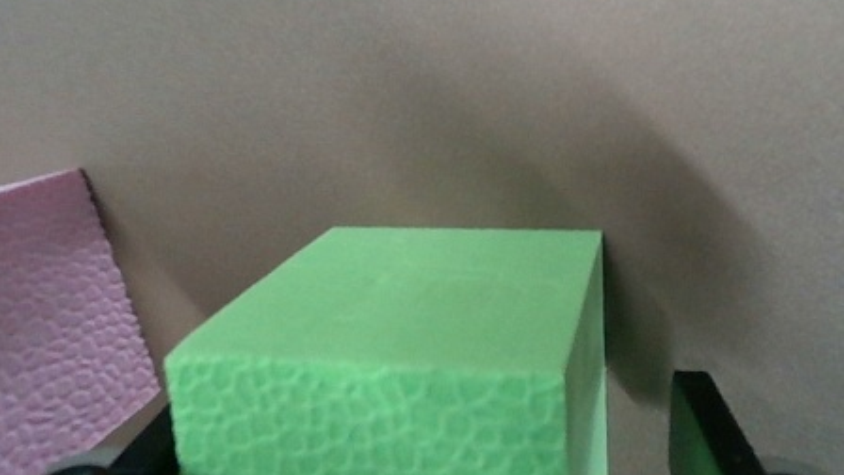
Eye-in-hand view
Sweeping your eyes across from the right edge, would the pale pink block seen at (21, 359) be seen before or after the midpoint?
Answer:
after
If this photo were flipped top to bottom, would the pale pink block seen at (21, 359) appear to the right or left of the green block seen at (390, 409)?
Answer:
left
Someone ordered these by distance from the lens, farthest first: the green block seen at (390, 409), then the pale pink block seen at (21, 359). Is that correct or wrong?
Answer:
wrong
